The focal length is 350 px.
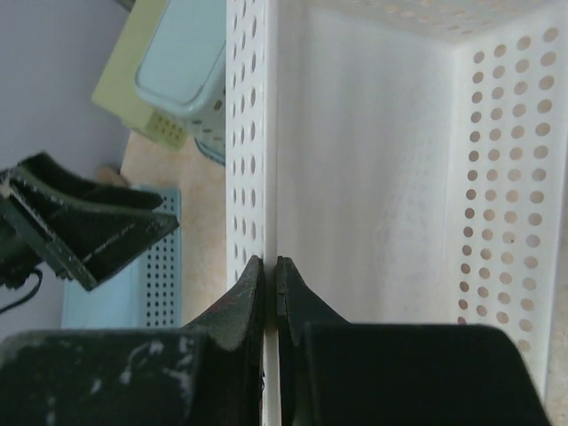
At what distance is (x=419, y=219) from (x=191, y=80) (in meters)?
0.322

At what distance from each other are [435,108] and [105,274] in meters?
0.270

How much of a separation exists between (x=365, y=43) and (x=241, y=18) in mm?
89

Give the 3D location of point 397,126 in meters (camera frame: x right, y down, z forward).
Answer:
(0.074, -0.059, 0.227)

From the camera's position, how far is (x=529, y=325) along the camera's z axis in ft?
0.739

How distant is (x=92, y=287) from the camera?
0.259m

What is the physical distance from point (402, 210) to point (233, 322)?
0.184m

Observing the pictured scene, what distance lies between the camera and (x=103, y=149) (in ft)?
2.499

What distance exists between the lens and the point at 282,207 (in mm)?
206

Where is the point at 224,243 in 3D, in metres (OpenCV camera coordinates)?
(-0.097, 0.045, 0.564)

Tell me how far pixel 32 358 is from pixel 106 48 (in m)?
0.867

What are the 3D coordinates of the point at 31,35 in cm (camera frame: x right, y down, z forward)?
(-45.1, -32.2, 61.5)

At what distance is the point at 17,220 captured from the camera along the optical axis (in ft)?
0.775

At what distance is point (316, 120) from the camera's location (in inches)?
8.28

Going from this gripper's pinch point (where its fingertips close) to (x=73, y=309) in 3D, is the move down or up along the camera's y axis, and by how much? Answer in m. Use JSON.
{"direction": "down", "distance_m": 0.139}

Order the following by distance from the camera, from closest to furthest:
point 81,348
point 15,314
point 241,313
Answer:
point 81,348, point 241,313, point 15,314

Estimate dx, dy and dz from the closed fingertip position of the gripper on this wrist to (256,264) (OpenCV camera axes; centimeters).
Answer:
(-0.6, -0.2, -2.0)

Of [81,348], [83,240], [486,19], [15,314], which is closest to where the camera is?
[81,348]

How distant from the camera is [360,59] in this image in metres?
0.213

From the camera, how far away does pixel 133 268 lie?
1.752 feet

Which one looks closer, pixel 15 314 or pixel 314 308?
pixel 314 308

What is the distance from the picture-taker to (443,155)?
0.789ft

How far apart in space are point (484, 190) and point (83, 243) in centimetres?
28.6

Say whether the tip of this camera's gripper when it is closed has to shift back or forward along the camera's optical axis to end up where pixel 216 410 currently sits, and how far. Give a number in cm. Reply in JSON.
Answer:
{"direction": "back", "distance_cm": 11.2}

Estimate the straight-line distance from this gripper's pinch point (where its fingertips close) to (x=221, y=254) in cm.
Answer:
42.7

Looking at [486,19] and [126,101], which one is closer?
[486,19]

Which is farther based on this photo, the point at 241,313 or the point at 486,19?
the point at 486,19
